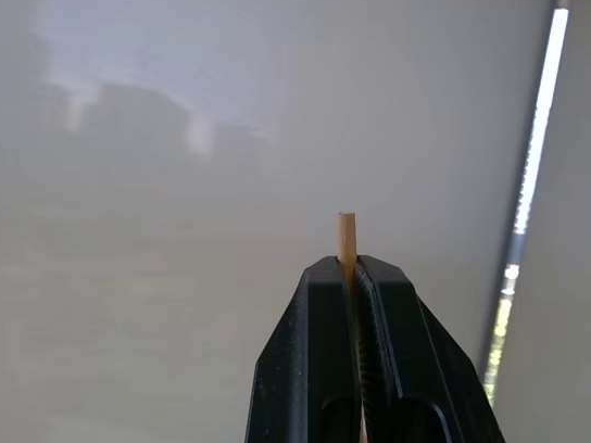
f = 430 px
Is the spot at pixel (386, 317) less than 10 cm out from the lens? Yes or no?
yes

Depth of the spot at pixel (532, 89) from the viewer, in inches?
25.0

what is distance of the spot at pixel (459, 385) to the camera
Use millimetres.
62

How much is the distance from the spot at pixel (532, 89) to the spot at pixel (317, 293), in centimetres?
69.4

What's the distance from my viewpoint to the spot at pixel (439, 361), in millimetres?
64

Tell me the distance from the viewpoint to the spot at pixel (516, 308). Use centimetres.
63.0

